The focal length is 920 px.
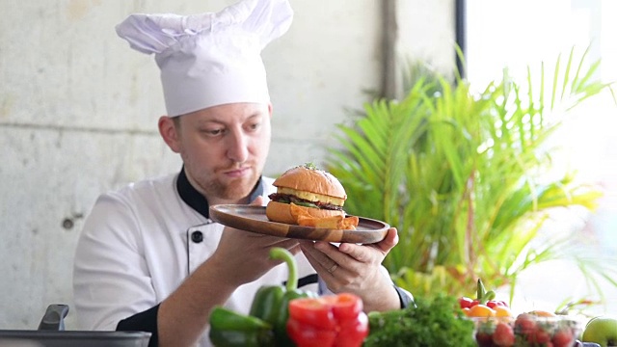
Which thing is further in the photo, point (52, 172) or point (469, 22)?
point (469, 22)

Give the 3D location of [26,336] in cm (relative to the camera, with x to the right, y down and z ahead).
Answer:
(-46, 27, 150)

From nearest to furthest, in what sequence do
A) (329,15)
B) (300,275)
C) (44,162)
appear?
(300,275), (44,162), (329,15)

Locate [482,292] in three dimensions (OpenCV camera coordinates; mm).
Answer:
(430, 295, 2279)

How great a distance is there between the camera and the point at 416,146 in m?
4.64

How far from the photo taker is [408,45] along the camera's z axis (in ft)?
16.6

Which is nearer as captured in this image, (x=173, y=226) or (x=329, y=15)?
(x=173, y=226)

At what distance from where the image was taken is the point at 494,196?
423cm

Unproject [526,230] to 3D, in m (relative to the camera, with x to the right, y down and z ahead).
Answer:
(1.07, 0.28, 4.53)

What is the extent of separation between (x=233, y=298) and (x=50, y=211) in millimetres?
1612

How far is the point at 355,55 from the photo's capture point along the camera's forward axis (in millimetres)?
5059

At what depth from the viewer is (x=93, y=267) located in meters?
2.79

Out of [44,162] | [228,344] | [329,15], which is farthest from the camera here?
[329,15]

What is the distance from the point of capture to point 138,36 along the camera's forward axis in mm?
2828

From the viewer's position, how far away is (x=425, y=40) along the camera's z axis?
16.7ft

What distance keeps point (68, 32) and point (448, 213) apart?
1954mm

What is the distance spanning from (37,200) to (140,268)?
4.74 ft

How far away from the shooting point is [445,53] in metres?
5.14

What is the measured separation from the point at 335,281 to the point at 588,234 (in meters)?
2.60

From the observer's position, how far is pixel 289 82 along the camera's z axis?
481 centimetres

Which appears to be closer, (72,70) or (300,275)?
(300,275)

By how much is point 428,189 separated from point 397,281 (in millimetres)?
479

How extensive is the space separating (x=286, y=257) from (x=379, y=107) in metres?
3.39
